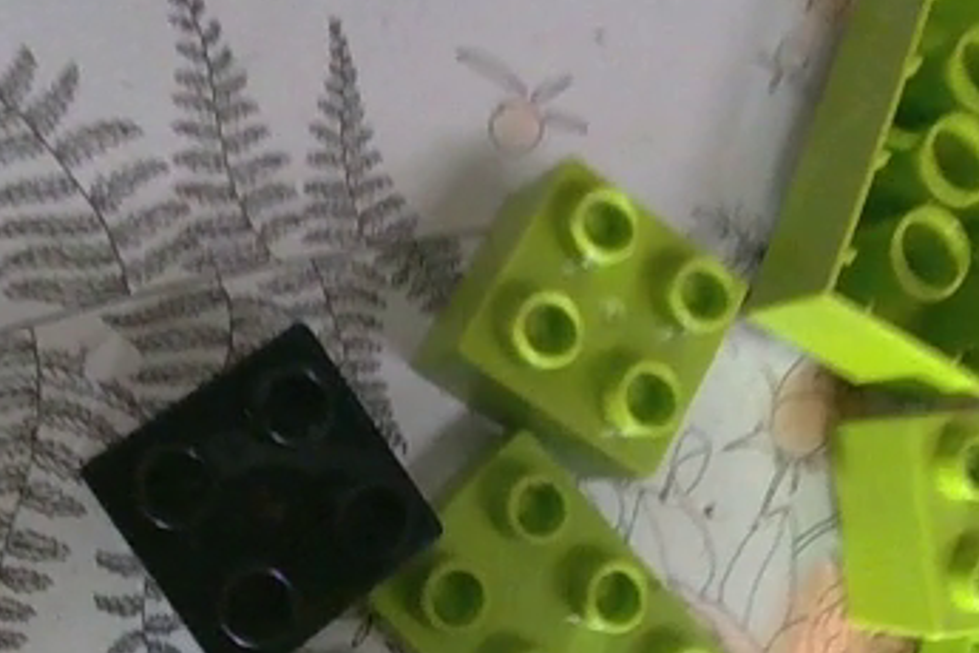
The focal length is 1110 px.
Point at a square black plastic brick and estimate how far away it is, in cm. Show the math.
Location: (270, 509)
Opposite edges: (153, 582), (375, 430)
Size in pixels = √((375 - 153)² + (582 - 430)²) = 269 px
True size ≈ 3.1 cm
Distance from the camera = focal length · true size / size in pixels = 1110 · 3.1 / 269 = 12.8 cm
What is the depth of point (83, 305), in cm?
14.3
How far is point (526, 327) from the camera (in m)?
0.14
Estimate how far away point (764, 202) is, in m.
0.18
